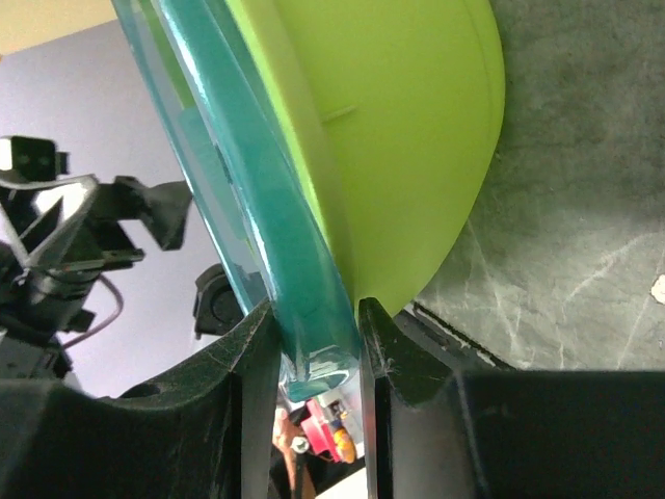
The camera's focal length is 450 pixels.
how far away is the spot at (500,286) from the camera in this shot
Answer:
0.197 m
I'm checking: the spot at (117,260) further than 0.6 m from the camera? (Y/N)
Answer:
N
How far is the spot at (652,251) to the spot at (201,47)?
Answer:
0.124 m
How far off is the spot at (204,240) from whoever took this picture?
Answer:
0.765 m
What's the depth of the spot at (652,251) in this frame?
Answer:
0.119 m
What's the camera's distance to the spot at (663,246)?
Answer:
0.115 m
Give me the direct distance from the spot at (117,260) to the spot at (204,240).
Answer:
0.368 m
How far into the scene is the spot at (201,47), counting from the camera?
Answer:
0.093 m
